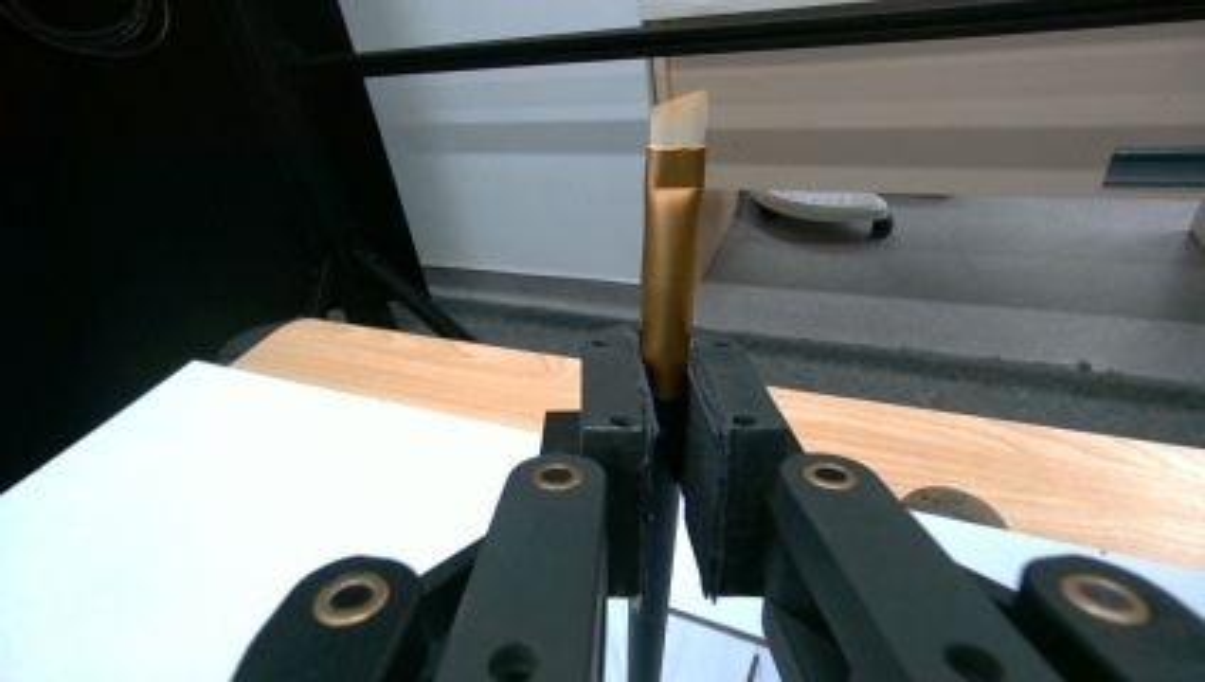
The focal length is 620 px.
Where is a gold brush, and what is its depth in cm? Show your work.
Position in the image: (672, 242)
Edges: (665, 399), (679, 98)
Size in pixels = √((679 − 665)² + (399 − 98)²) = 301 px
Actual size ≈ 4.4 cm
Depth = focal length × actual size ÷ size in pixels = 620 × 4.4 ÷ 301 = 9.1 cm
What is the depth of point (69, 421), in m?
1.157
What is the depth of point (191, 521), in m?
0.355
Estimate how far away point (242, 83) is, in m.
1.279
